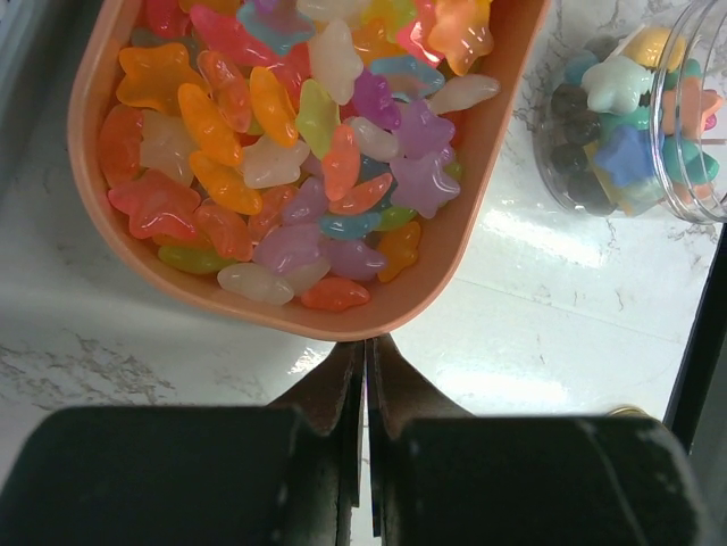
Find the real distance, not the image one, between the surface at <36, 155> and the orange tray located at <439, 241>.
Options: 37.3 cm | 11.1 cm | 20.4 cm
=> 11.1 cm
What's the camera's distance to the surface at <150, 184>?
Options: 5.8 cm | 3.1 cm | 1.7 cm | 10.7 cm
=> 10.7 cm
how far is it the surface at <38, 231> to the surface at <699, 163>
Options: 48.1 cm | 22.7 cm | 215.2 cm | 101.7 cm
=> 22.7 cm
Please determine how far apart the surface at <411, 39> and the surface at <311, 312> are.
Options: 4.9 cm | 12.2 cm | 7.7 cm | 19.4 cm
=> 7.7 cm
From the camera, how far is the surface at <411, 39>?
Options: 11.7 cm | 6.5 cm
=> 11.7 cm
Check whether the distance from the camera to the orange tray located at <439, 241> is below 5.2 cm.
Options: Yes | No
=> No
distance camera the surface at <515, 527>
Options: 6.4 cm | 2.9 cm
=> 2.9 cm
